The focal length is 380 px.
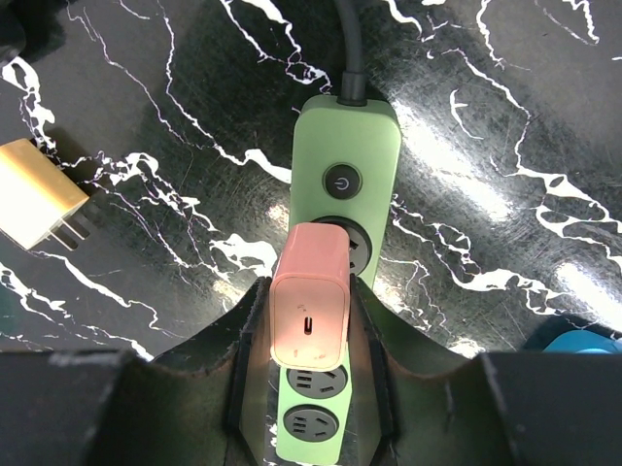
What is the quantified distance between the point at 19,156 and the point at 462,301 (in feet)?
0.82

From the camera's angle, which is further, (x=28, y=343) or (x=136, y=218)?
(x=28, y=343)

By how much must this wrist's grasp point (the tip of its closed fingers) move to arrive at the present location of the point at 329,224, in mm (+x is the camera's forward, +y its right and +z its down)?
(13, 8, -25)

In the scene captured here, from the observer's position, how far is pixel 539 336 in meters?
0.23

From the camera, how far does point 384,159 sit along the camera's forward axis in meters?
0.16

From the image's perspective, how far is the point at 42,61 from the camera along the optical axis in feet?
0.60

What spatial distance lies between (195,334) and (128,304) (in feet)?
0.62

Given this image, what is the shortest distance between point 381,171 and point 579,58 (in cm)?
9.8

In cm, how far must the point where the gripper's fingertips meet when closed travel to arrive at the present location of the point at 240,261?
8.9

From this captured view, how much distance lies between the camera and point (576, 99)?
16.9 centimetres

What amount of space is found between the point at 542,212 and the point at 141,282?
0.24m

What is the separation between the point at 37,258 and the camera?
241mm

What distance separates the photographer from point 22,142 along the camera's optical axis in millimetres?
193

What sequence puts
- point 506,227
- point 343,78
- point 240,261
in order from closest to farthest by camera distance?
point 343,78 → point 506,227 → point 240,261

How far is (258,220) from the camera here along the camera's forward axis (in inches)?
8.39

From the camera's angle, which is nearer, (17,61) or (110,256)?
(17,61)

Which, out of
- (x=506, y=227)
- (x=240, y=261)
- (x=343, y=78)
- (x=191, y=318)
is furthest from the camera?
(x=191, y=318)

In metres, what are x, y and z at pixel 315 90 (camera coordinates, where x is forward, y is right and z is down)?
(0.177, 0.000, -0.068)

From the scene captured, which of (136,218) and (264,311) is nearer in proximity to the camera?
(264,311)

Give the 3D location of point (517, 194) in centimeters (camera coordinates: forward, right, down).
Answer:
(19.2, 10.3, -2.2)

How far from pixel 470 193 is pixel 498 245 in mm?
36

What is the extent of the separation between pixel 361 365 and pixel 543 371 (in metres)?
0.07

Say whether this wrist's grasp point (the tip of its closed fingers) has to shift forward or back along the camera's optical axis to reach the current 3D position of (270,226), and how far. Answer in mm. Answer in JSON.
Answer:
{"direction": "forward", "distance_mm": 65}

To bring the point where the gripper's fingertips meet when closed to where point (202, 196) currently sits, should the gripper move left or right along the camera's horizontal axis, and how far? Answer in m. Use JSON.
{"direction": "left", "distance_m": 0.060}

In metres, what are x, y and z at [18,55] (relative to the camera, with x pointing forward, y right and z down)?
(0.182, -0.143, -0.087)

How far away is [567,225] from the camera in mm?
198

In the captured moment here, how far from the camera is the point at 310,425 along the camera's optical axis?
0.817 feet
